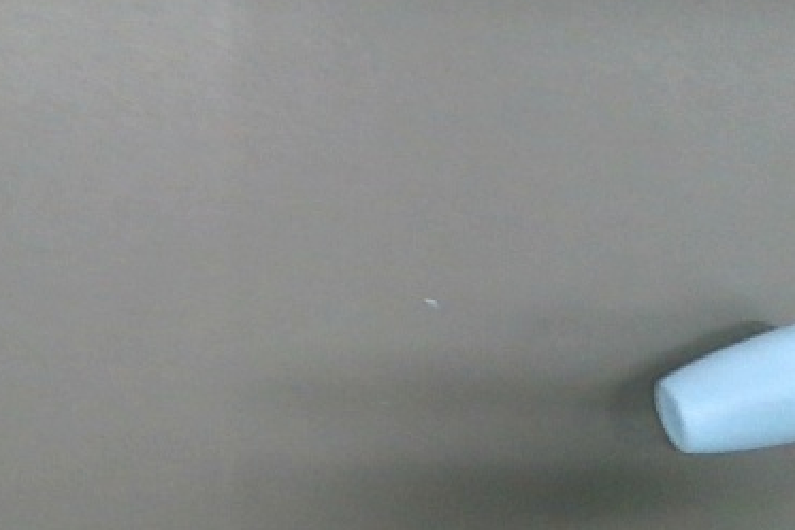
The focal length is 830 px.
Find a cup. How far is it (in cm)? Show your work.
Pixel: (761, 390)
Endpoints: (745, 339), (772, 446)
Apparent span = √((772 - 745)² + (446 - 339)²) = 110 px
Actual span ≈ 7.1 cm
Depth = focal length × actual span / apparent span = 830 × 7.1 / 110 = 53.6 cm
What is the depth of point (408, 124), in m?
0.538
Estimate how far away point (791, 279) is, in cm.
57.2
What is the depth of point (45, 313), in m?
0.554
